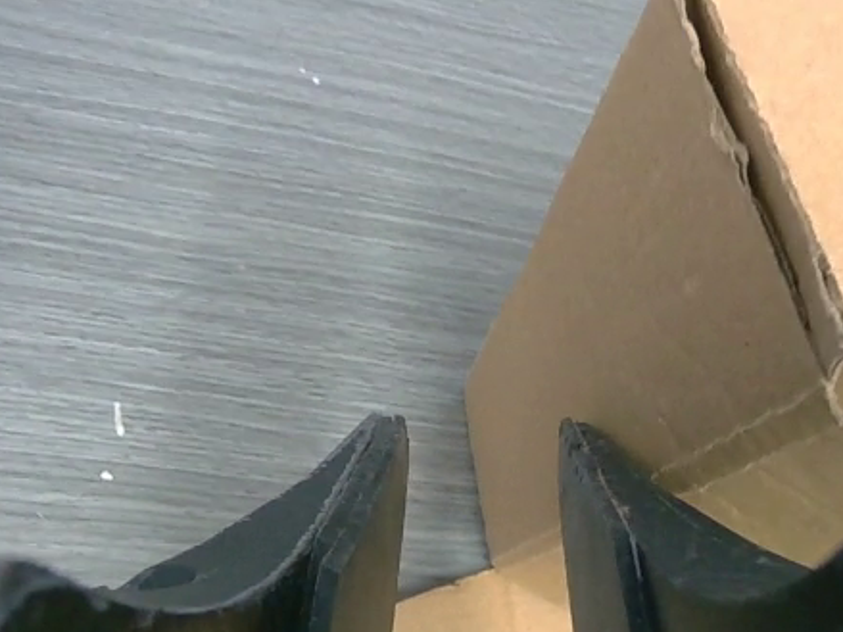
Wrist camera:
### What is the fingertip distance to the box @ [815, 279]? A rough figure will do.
8 centimetres

